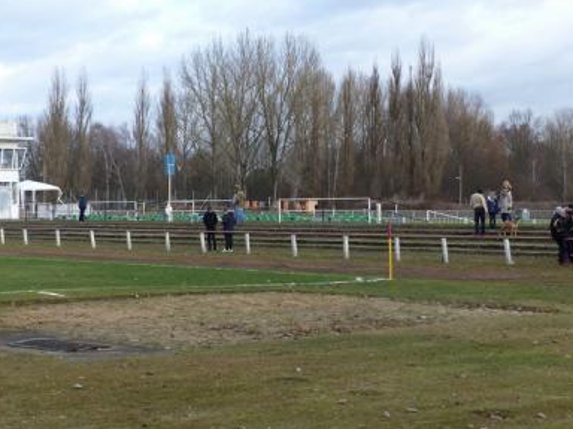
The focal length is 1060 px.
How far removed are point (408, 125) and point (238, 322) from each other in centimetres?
5498

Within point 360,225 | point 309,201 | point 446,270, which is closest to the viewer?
point 446,270

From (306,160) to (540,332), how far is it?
61878 millimetres

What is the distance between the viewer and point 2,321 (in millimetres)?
16372

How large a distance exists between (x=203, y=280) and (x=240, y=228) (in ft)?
78.2

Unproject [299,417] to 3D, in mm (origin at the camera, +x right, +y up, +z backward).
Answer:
(101, -1649, -8647)

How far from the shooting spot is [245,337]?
564 inches

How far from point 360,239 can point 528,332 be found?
24773mm

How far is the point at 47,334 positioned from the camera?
14664 millimetres

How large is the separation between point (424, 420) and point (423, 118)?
2432 inches

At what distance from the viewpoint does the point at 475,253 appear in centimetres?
3469

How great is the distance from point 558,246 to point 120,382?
72.3 ft

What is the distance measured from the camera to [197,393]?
32.0 feet

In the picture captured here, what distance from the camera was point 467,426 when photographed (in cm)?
827

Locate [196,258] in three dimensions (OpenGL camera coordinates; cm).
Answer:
(-300, -146, -3520)

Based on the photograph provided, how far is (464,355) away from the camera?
12.2m

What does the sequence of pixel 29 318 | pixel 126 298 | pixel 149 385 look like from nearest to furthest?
pixel 149 385 → pixel 29 318 → pixel 126 298

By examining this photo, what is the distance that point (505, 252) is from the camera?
32.2 metres

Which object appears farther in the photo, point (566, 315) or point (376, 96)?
point (376, 96)

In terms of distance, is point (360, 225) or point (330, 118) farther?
point (330, 118)

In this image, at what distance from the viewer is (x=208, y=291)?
2205cm

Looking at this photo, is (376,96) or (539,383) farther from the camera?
(376,96)

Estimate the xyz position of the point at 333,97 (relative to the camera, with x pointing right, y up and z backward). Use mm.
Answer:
(3403, 8503, -77243)
